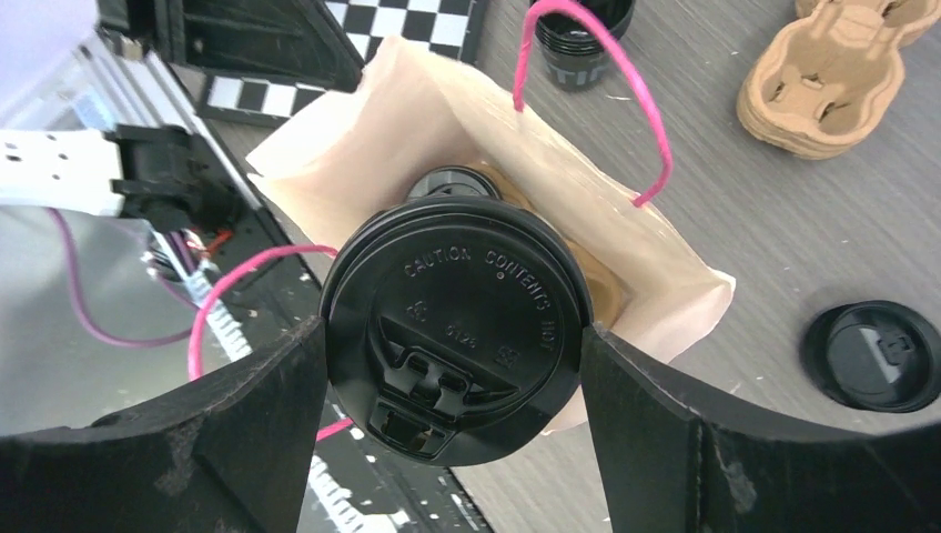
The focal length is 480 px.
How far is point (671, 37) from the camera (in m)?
0.501
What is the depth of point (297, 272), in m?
0.536
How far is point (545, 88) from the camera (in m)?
0.517
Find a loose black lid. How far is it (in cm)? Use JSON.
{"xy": [877, 355], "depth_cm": 40.3}
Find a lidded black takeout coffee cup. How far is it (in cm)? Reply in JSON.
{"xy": [454, 323], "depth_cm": 14.2}
